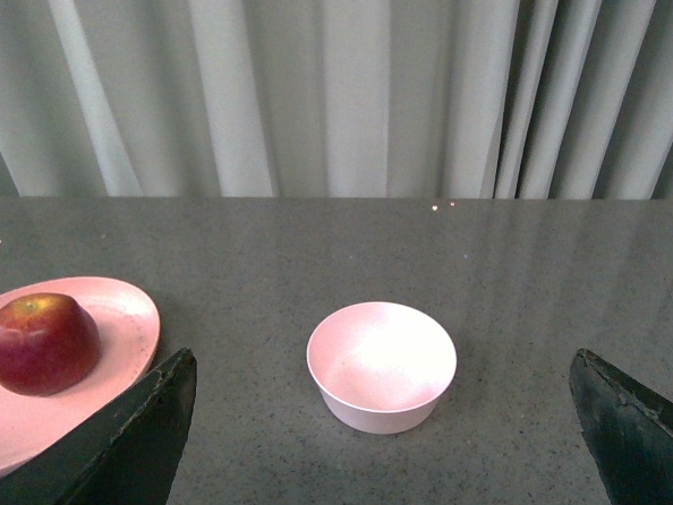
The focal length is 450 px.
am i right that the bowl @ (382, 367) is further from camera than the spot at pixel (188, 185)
no
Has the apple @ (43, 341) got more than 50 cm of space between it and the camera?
no
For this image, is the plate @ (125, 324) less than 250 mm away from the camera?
no
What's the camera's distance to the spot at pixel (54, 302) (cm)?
The camera is 39.7 cm from the spot at pixel (54, 302).
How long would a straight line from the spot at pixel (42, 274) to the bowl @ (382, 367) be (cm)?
About 43.8 cm apart.
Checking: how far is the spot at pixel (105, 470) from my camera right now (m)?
0.068 m.
